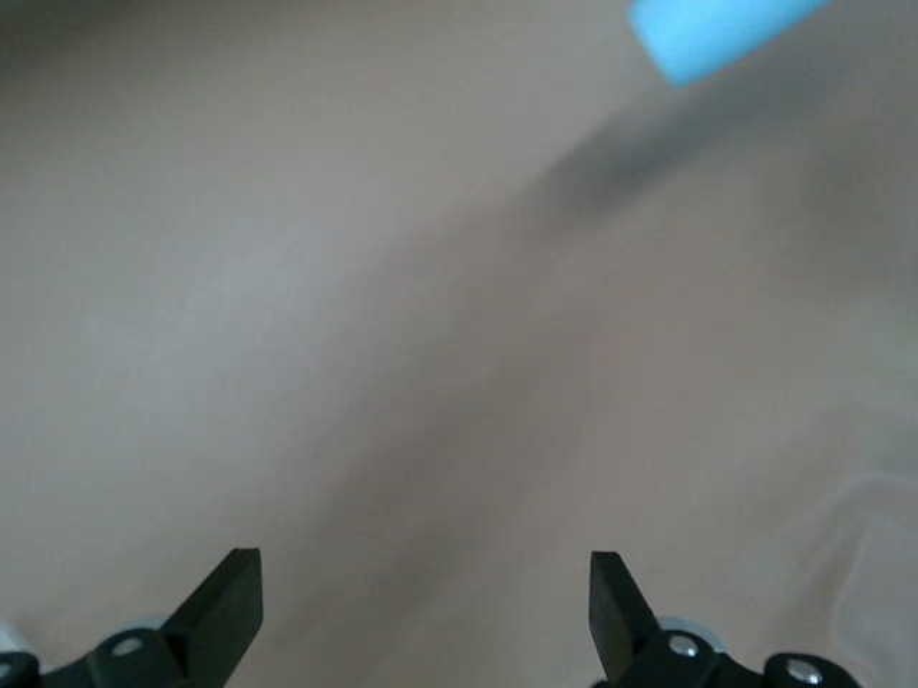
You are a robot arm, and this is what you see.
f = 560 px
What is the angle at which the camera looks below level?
73°
